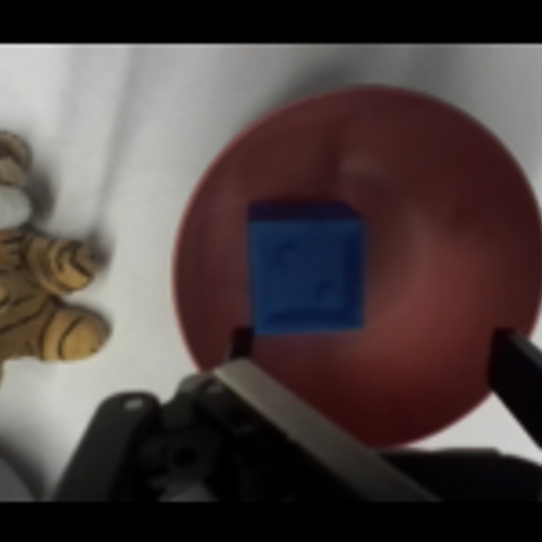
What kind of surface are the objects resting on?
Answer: They are resting on a pale, whitish surface that looks like cloth.
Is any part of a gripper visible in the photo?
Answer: Yes, along the bottom.
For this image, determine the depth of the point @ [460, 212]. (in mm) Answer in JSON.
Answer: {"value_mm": 235}
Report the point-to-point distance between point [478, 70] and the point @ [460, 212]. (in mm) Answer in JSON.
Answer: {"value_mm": 83}
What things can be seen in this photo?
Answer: A blue block, a round red dish, part of a striped tiger toy, and a black gripper are in view.
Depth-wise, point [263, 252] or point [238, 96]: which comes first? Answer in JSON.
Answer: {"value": "point [263, 252]"}
